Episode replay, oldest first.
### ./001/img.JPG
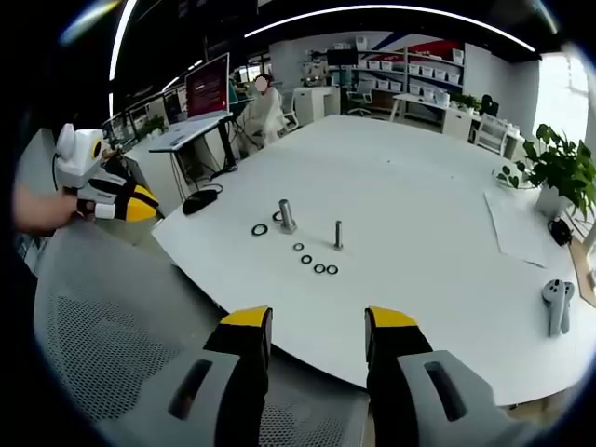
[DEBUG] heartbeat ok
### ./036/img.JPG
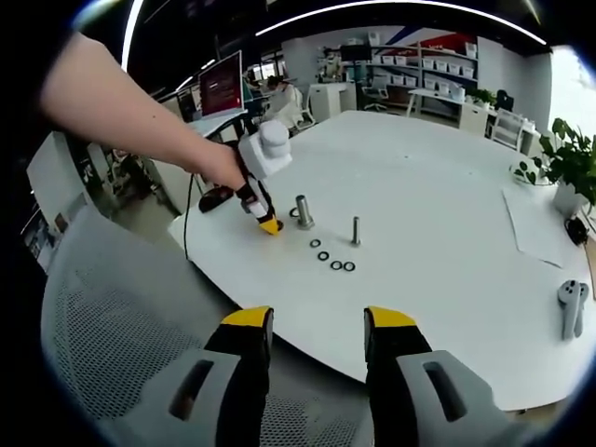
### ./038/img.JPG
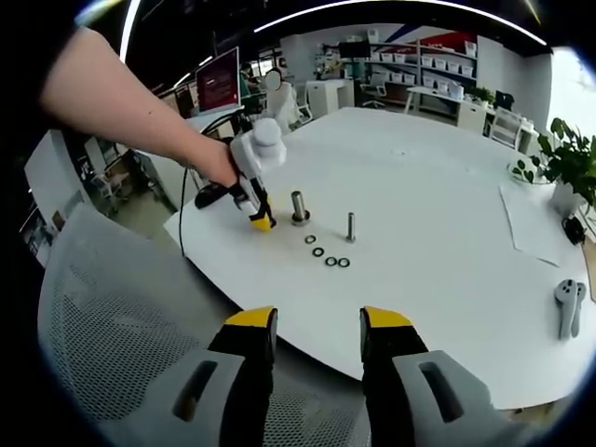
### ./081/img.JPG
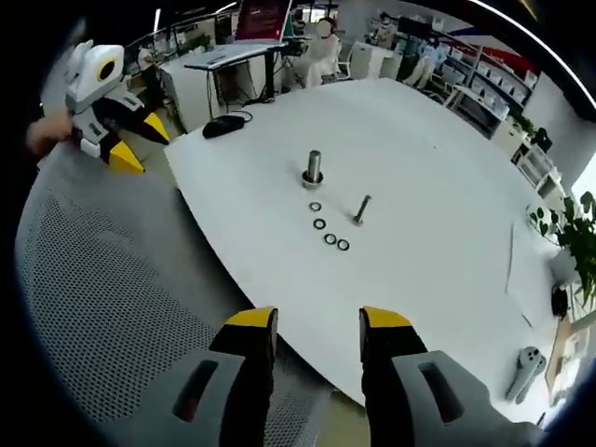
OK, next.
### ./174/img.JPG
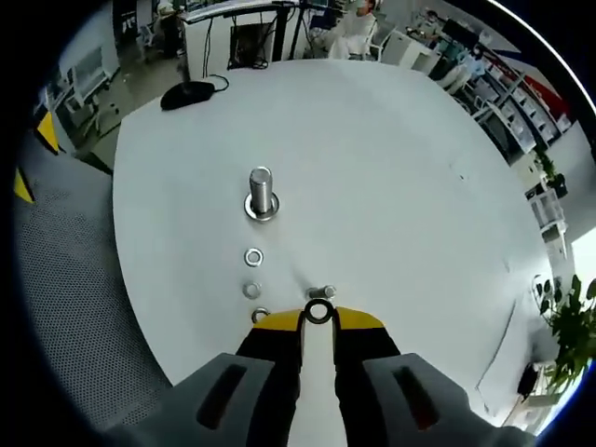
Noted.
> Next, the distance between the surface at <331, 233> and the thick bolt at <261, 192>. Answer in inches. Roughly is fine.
~4 in.
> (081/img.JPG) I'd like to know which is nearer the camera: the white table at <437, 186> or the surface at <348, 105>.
The white table at <437, 186>.
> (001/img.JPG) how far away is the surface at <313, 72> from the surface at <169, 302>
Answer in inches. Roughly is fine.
~214 in.
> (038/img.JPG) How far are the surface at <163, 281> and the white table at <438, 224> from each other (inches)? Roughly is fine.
~23 in.
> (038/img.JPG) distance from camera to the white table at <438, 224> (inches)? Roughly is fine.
~13 in.
